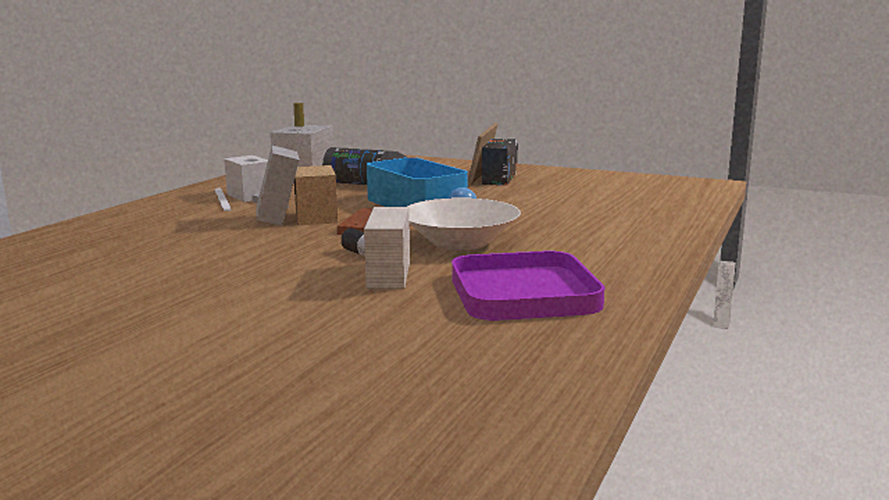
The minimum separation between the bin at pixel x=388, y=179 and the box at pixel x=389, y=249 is 18.9 cm.
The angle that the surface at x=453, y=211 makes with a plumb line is 45°.
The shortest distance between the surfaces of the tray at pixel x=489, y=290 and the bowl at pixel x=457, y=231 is 4.7 cm.
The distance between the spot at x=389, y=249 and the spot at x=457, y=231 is 12.2 cm.
